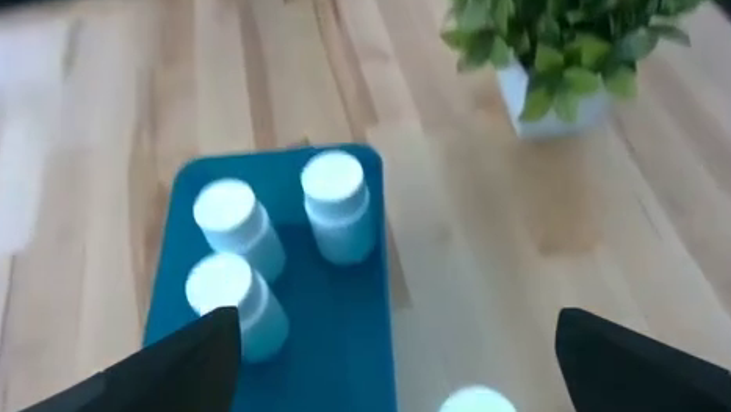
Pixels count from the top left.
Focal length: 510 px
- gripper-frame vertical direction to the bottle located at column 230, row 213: Down
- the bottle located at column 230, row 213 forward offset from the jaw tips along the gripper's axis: 17.7cm
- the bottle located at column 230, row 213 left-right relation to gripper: Left
